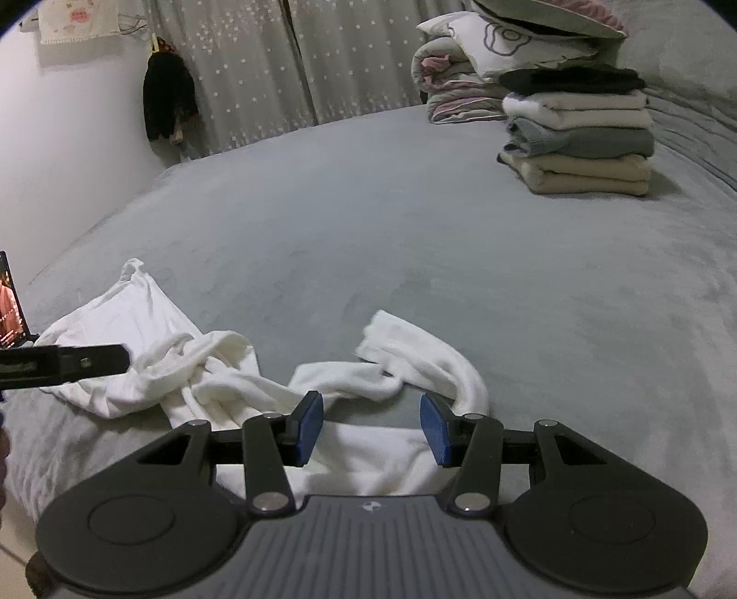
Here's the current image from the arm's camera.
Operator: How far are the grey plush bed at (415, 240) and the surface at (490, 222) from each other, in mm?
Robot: 84 mm.
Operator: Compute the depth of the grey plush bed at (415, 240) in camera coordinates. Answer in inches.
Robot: 13.1 in.
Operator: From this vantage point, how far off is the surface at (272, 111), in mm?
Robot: 2186 mm.
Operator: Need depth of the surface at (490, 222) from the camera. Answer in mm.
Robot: 335 mm.
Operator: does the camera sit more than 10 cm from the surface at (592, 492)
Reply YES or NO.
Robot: NO.
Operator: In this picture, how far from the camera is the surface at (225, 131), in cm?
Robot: 228.1 cm.
